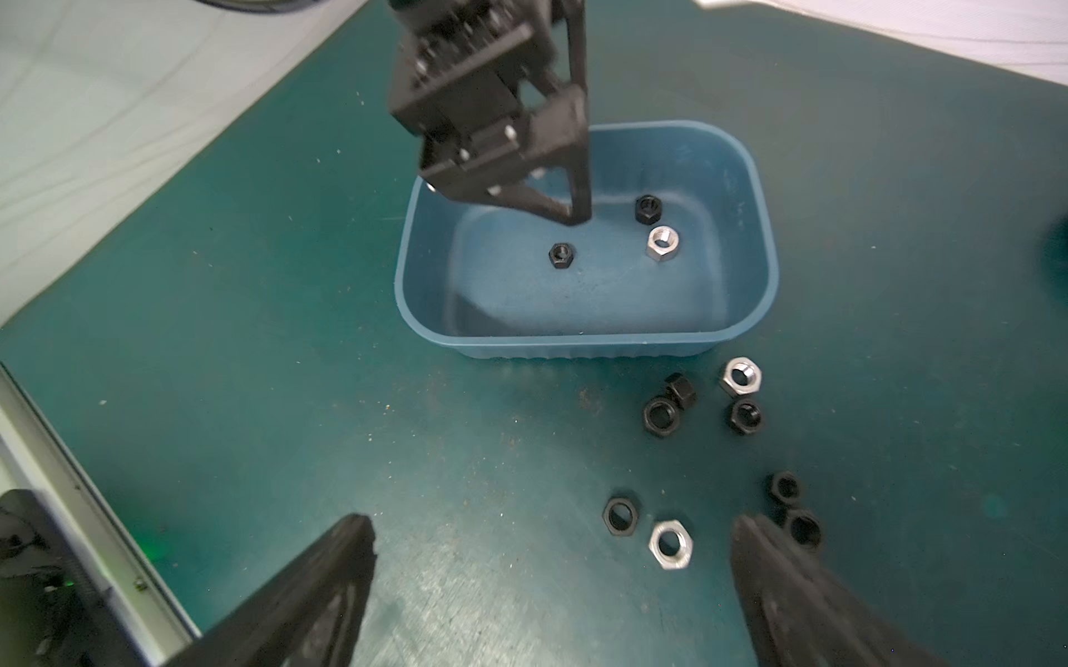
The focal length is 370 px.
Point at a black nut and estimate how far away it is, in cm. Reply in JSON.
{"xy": [647, 207], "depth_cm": 33.4}
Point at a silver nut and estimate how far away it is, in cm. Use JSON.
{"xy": [676, 561], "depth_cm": 23.4}
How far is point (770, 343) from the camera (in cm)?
28.3
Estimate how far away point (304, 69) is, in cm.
46.8
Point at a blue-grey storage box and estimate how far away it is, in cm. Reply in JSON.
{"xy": [487, 299], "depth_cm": 31.8}
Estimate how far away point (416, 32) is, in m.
0.145
